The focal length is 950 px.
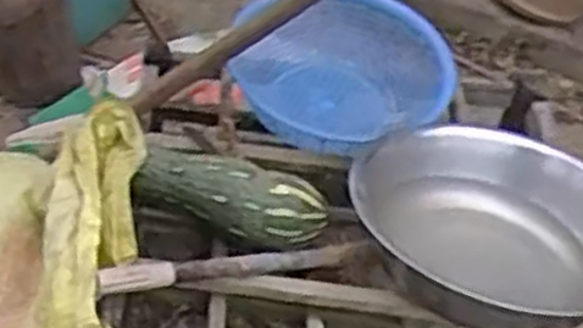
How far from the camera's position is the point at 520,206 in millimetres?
1276

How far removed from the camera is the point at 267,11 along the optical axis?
1.31 metres

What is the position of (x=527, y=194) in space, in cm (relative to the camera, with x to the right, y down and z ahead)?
(29.6, 4.0, 126.9)

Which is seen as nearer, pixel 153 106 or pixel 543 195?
pixel 543 195

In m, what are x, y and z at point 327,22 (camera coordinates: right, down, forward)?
(0.054, -0.225, 1.553)

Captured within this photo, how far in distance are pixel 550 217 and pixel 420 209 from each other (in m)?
0.17

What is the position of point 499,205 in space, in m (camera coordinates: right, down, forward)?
(0.264, 0.054, 1.279)

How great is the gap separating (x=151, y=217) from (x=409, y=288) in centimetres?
33.9

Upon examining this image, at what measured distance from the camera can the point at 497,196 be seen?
4.227ft

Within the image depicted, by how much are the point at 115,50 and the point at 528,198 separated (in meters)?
1.18

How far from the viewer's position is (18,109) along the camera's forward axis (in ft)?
6.53

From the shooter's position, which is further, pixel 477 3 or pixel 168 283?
pixel 477 3

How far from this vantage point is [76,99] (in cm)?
191.9

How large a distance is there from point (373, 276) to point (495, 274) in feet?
0.55

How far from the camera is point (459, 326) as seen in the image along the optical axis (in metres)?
1.21

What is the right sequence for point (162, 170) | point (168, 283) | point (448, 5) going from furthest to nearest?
point (448, 5) > point (162, 170) > point (168, 283)

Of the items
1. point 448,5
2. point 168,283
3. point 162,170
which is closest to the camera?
point 168,283

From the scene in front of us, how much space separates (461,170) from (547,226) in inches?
5.45

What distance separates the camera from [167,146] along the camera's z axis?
1344 mm

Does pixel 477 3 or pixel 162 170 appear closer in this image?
pixel 162 170

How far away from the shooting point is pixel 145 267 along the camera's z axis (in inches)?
42.44

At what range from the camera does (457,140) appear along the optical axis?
1335 mm

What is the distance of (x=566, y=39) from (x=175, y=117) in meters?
1.21
